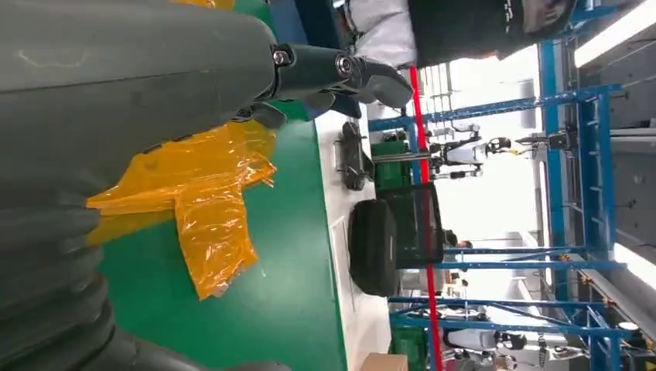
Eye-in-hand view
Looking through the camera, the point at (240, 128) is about 0.481 m away.
